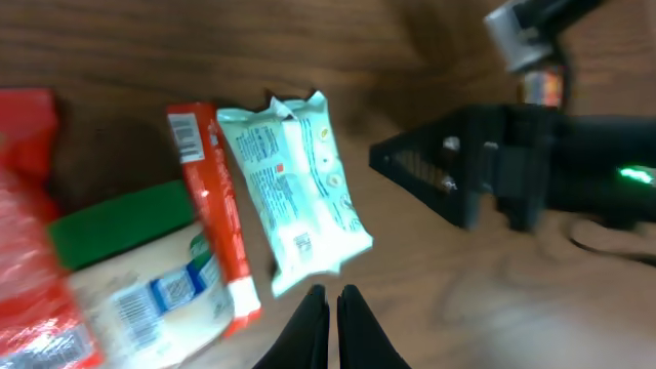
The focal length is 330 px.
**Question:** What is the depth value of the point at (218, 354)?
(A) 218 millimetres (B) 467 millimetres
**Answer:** (A)

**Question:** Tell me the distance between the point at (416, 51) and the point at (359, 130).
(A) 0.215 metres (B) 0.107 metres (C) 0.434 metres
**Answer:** (B)

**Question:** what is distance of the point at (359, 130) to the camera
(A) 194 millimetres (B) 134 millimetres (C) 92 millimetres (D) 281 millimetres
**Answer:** (D)

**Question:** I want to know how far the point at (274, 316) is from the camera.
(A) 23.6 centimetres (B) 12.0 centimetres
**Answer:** (A)

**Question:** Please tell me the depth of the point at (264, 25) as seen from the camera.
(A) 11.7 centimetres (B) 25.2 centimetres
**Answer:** (B)

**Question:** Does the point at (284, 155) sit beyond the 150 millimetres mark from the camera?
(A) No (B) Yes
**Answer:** (B)

